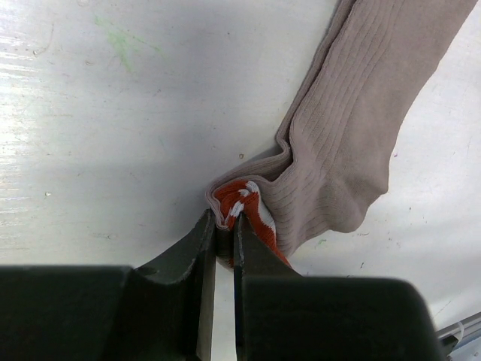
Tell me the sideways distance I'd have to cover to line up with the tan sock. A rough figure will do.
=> Right 82 mm
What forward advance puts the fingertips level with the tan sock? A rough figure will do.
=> 74 mm
